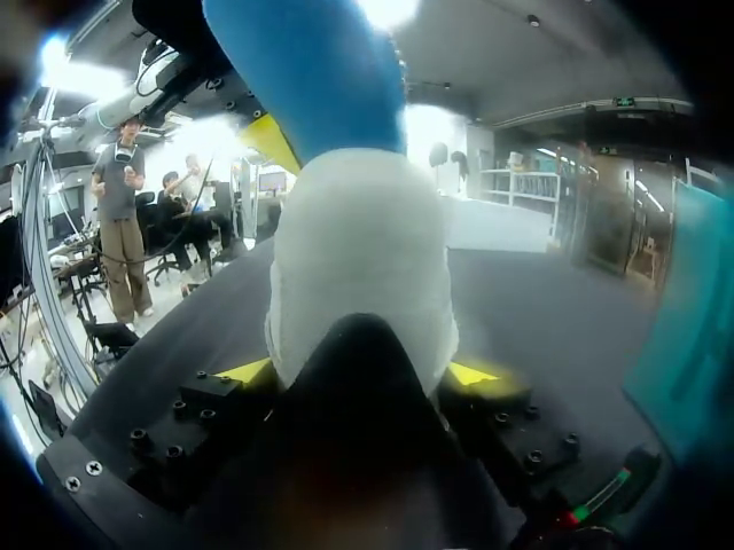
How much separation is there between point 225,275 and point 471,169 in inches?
211.59

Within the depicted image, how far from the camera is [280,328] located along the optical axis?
0.244ft

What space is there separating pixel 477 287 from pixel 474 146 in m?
5.421

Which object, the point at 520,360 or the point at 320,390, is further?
the point at 520,360

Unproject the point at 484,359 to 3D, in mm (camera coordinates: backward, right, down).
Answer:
(-149, 89, 58)

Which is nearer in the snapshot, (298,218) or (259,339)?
(298,218)

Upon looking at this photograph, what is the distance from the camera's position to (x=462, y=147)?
4.281 m

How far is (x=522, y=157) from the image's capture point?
3.074 m

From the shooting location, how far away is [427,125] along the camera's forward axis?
159.76 inches

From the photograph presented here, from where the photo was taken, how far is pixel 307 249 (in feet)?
0.213

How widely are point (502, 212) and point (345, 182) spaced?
0.487 meters

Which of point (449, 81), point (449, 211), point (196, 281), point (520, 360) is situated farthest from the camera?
point (449, 81)

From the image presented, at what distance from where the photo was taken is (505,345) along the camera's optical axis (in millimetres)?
162

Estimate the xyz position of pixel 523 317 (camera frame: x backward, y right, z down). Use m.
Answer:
(-0.198, 0.164, 0.040)

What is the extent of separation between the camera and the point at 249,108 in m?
0.090

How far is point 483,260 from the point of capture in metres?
0.379

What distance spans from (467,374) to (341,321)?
0.058 meters

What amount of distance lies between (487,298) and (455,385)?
0.643 feet

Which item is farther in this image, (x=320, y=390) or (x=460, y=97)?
(x=460, y=97)

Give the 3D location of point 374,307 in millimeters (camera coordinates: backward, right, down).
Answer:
(-69, 4, 8)

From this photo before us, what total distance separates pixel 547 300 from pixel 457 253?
20.2cm

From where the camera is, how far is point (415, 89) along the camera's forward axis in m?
3.716

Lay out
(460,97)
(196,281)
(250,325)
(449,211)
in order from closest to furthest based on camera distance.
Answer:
(250,325)
(449,211)
(196,281)
(460,97)
